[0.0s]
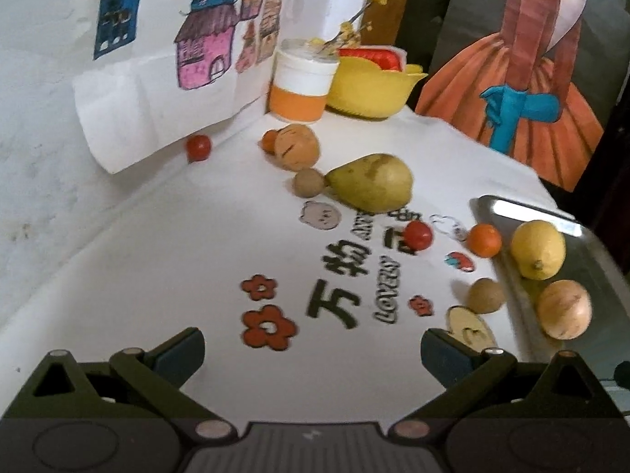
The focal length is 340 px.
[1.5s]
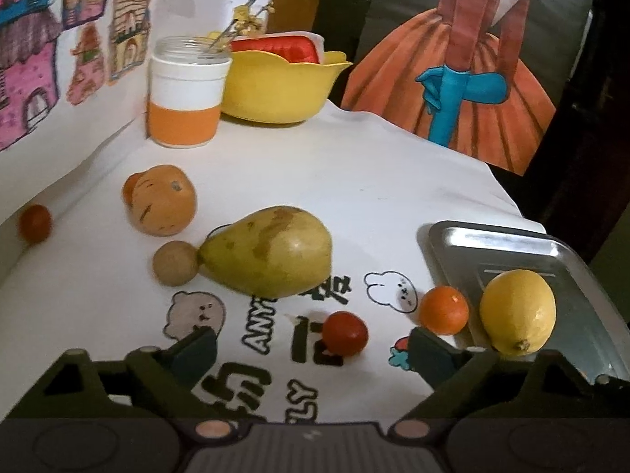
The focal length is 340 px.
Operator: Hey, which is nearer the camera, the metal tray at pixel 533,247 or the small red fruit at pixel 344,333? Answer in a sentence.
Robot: The metal tray at pixel 533,247 and the small red fruit at pixel 344,333 differ in depth, and the closer of them is the small red fruit.
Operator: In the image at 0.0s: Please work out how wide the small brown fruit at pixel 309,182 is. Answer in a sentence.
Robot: For the small brown fruit at pixel 309,182, the width is 1.1 inches.
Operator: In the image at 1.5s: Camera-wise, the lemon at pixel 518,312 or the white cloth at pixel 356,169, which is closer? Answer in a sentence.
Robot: Of the lemon at pixel 518,312 and the white cloth at pixel 356,169, the shallower in depth is the lemon.
